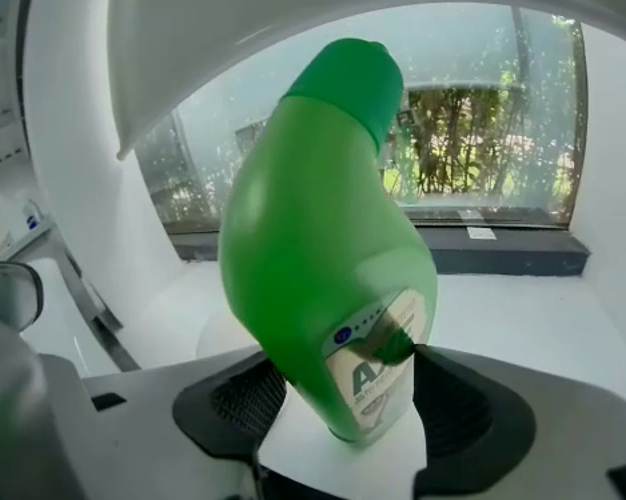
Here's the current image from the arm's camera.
Determine the additional camera distance of the point at (505, 164) over the point at (186, 82). Tell me briefly.
Answer:
About 3.1 inches further away.
Would you say the point at (262, 303) is behind the point at (475, 247), depth-wise, from the camera's view? Reply YES or NO.
Answer:
NO
The point at (502, 232) from the point at (186, 82), distance? Tell me briefly.
Answer:
Best guess: 19.1 inches.
Give me the depth of the point at (403, 184). Tell me briefly.
Answer:
It's 14.4 inches away.
